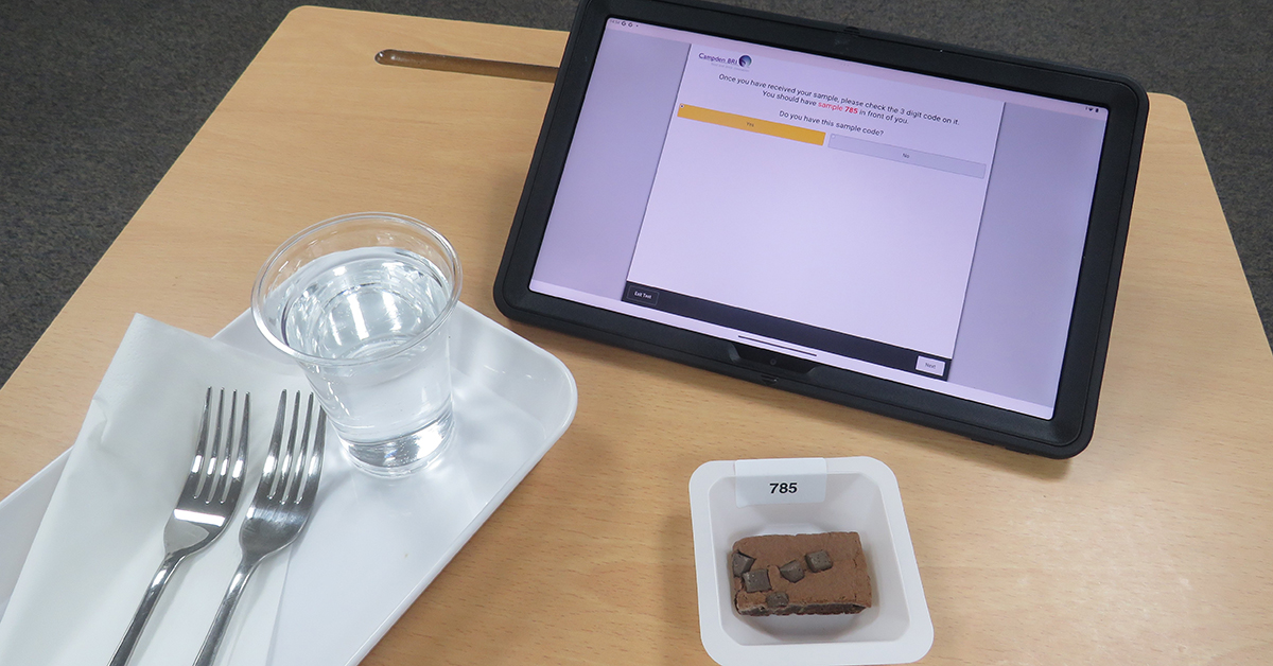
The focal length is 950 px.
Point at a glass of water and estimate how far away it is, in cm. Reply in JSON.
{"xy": [369, 330], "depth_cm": 38.6}
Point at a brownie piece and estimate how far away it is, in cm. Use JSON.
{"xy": [800, 575], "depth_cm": 34.4}
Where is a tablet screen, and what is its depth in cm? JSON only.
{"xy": [830, 211], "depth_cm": 40.0}
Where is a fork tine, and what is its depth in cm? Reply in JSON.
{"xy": [274, 451], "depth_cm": 37.2}
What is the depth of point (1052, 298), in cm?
38.1
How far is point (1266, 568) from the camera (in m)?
0.361
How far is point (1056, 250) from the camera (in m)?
0.383
